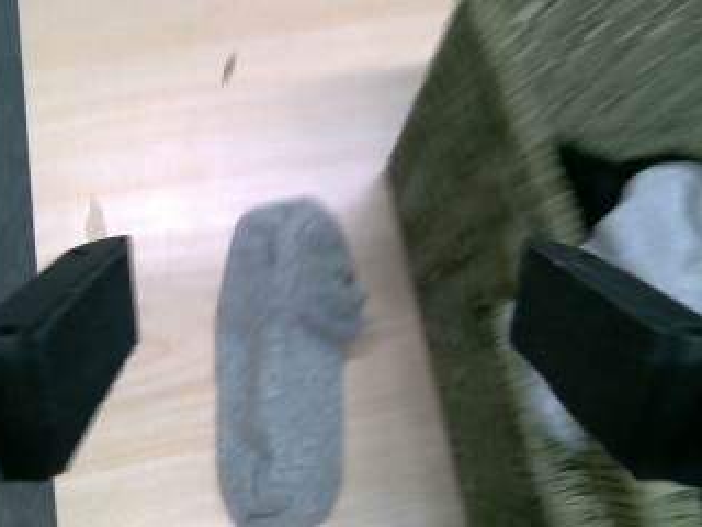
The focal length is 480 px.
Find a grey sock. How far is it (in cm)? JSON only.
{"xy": [288, 315], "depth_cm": 22.4}
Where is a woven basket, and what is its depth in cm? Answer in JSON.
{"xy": [621, 75], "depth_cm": 20.3}
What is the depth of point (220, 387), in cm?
22.1
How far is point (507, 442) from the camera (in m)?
0.17
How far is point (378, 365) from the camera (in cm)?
22.8
